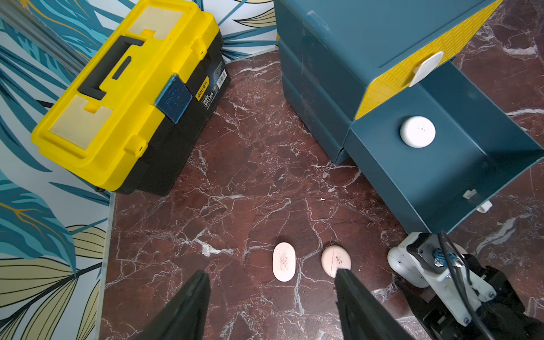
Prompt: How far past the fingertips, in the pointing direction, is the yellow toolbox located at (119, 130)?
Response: approximately 223 mm

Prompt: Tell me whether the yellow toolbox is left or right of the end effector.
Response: left

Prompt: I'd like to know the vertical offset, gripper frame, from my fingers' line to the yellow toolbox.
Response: up by 6 mm

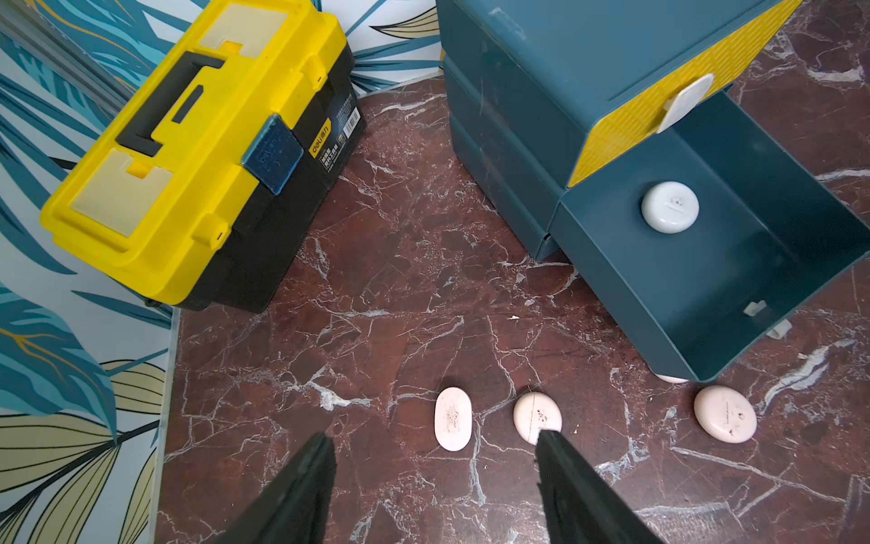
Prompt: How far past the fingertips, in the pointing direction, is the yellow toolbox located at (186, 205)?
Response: approximately 218 mm

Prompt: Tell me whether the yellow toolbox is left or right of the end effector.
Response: left

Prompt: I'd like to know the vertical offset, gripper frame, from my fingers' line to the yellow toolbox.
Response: up by 11 mm

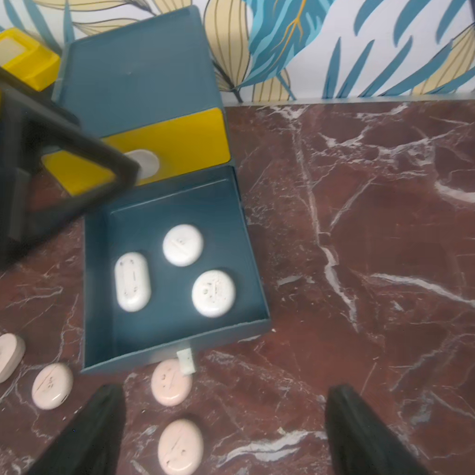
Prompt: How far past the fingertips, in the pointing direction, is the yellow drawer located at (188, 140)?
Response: approximately 259 mm

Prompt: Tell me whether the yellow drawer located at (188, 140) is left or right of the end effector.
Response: left

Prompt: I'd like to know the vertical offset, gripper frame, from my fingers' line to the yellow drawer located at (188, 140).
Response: up by 11 mm

